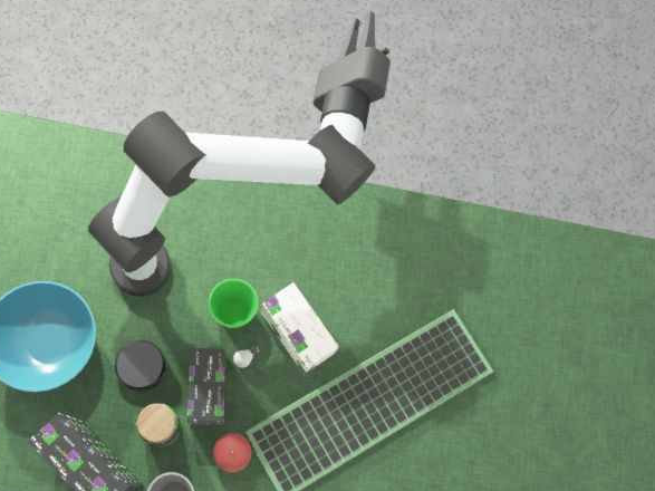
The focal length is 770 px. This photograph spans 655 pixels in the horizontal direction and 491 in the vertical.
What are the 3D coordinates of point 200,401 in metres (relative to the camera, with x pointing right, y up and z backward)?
(-0.208, -0.255, -1.250)

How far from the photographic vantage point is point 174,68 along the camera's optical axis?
94.16 inches

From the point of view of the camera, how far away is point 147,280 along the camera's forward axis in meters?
1.334

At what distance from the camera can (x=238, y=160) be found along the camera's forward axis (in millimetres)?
1062

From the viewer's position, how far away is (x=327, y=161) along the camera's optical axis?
3.612 ft

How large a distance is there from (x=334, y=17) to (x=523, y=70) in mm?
636

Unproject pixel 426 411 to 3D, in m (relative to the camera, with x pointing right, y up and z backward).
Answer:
(0.172, -0.288, -1.348)

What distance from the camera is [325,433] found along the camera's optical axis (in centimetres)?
131.3

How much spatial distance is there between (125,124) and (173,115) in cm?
14.7

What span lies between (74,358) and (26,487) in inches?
8.71

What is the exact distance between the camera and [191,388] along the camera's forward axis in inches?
49.37

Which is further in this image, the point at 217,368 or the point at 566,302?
the point at 566,302

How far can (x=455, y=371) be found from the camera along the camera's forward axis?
137.1 centimetres

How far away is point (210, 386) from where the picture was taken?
4.130 feet

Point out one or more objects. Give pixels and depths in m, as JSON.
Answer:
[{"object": "cup", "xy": [233, 302], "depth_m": 1.372}, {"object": "can", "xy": [140, 365], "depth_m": 1.290}, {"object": "box", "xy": [86, 464], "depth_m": 1.085}, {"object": "bowl", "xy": [38, 336], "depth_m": 1.314}]

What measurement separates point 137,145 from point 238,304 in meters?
0.431

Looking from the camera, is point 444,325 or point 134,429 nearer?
point 134,429

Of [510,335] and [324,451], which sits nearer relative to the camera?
[324,451]
